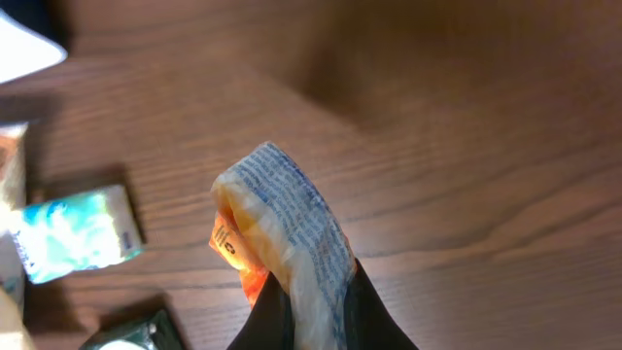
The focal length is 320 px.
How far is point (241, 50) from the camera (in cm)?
21.6
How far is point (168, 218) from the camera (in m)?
0.235
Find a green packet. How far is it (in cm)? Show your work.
Position in the image: (74, 232)
Endpoints: (65, 197), (83, 269)
Span in pixels = sqrt((83 - 65)^2 + (269 - 197)^2) = 74 px
Actual span ≈ 5.1 cm
Depth = focal length * actual span / span in pixels = 320 * 5.1 / 74 = 22.1 cm
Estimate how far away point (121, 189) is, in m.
0.231
